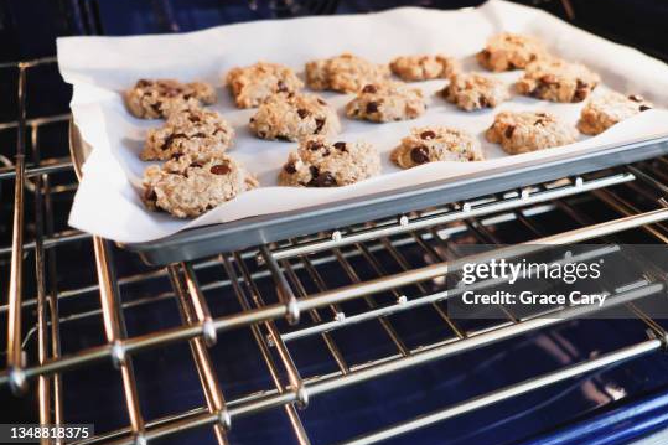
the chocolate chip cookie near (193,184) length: 65 millimetres.
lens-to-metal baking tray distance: 553 millimetres.
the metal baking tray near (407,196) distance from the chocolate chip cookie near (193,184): 127 millimetres.
